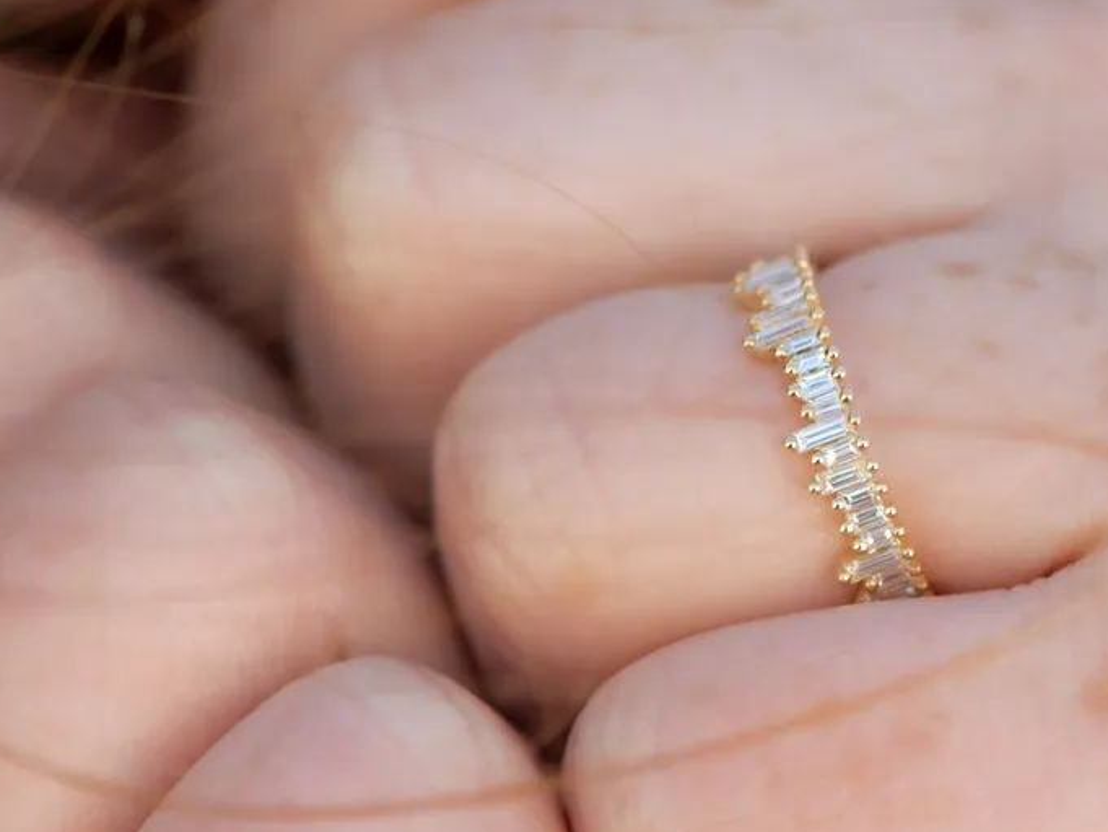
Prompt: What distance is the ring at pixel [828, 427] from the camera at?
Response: 17.9 cm

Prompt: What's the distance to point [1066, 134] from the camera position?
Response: 19.6 cm

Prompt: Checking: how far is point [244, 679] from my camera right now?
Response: 18.1 cm

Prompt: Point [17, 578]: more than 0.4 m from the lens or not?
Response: no

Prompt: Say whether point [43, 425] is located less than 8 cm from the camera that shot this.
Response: no

